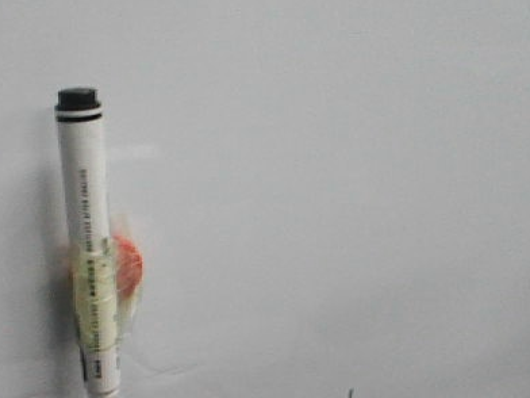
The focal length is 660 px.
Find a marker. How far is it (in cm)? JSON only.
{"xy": [77, 111], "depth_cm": 21.2}
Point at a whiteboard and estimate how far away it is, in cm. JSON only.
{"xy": [360, 175], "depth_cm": 30.1}
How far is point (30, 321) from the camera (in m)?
0.26
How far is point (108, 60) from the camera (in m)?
0.23
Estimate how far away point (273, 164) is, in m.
0.28
